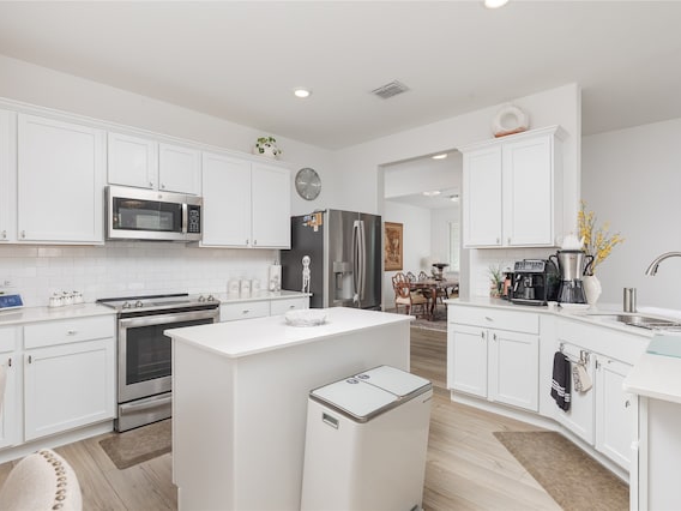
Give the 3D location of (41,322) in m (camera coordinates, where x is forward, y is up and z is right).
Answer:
(2.40, -0.43, -1.93)

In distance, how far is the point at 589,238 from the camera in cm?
302

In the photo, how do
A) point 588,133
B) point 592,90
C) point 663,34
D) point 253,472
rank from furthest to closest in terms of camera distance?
point 588,133 → point 592,90 → point 663,34 → point 253,472

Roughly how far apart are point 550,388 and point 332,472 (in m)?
2.01

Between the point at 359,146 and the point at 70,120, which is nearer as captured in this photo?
the point at 70,120

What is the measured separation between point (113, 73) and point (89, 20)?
729 millimetres

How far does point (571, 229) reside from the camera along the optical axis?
320 cm

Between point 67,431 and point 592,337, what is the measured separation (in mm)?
3571

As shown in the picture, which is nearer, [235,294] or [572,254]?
[572,254]

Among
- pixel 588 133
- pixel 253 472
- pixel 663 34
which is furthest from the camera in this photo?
pixel 588 133

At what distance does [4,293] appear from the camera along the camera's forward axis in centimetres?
270

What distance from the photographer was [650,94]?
3.40 metres

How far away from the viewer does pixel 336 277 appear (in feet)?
13.5

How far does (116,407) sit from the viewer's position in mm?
2728

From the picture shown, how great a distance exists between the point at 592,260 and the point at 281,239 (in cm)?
300

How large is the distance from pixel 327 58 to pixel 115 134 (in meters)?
1.80

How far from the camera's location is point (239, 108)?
3743 millimetres

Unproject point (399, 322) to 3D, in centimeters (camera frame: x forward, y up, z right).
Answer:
(229, -41, 37)

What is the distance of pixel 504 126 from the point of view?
3.47 metres

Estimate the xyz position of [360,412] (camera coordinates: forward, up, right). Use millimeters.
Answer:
(1498, -634, 81)

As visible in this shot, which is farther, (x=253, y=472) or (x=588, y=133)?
(x=588, y=133)

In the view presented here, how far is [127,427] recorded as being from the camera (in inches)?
109

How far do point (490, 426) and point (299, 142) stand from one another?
12.6 feet
